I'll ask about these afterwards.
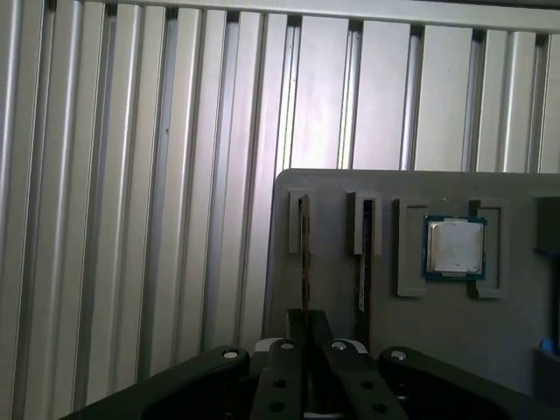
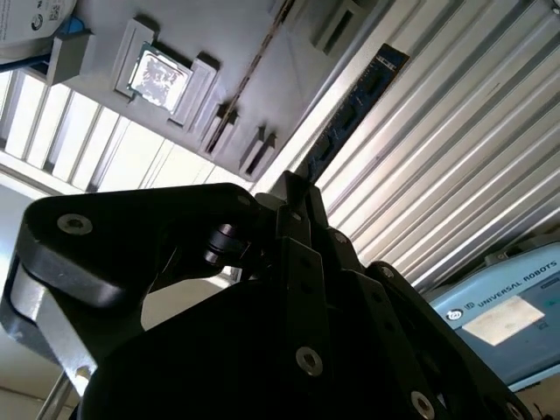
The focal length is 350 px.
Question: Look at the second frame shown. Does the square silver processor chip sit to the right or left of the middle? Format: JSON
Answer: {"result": "left"}

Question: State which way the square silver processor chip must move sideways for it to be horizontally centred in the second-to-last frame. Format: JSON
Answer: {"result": "left"}

